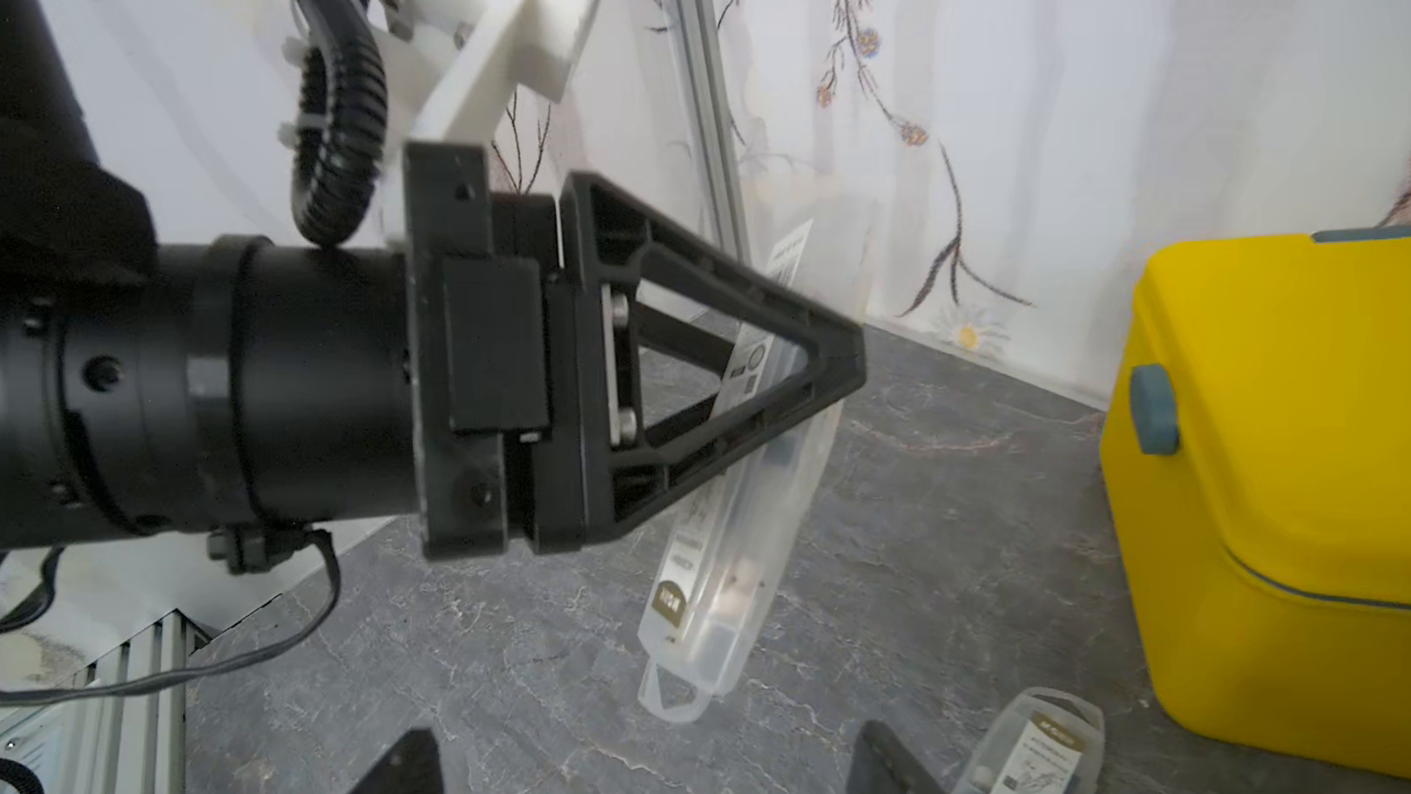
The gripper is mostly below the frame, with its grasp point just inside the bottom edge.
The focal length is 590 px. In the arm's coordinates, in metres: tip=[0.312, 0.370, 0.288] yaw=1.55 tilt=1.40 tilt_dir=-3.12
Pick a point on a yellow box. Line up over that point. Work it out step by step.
Yellow box: at (1286, 528)
Spot straight below the gripper: below the picture
Offset right in the picture ~ 0.221 m
Offset up in the picture ~ 0.114 m
Picture right, in the arm's axes = (cos(yaw), sin(yaw)) = (cos(1.55), sin(1.55)) = (0.021, 1.000)
Picture up, in the arm's axes = (-sin(yaw), cos(yaw)) = (-1.000, 0.021)
Move = offset right * picture right + offset up * picture up = 0.221 * (0.021, 1.000) + 0.114 * (-1.000, 0.021) = (-0.109, 0.223) m
Target = tip + move = (0.312, 0.370) + (-0.109, 0.223) = (0.203, 0.593) m
Distance to move = sqrt((-0.109)**2 + 0.223**2) = 0.248 m
Lined up already (within 0.02 m)? 0.248 >= 0.02, so no
